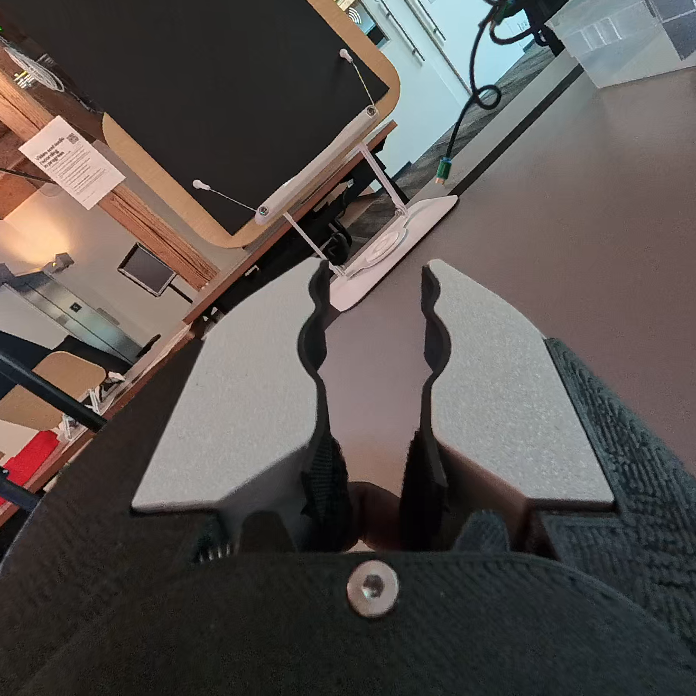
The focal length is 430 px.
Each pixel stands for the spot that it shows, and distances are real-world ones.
Going straight from the point at <223, 23> to the point at <0, 316> covers 513 centimeters.
Ranking the point at <0, 316> and the point at <560, 381> by depth, the farther comes out as the point at <0, 316>.
In camera coordinates, the point at <223, 23> has a depth of 50 centimeters.
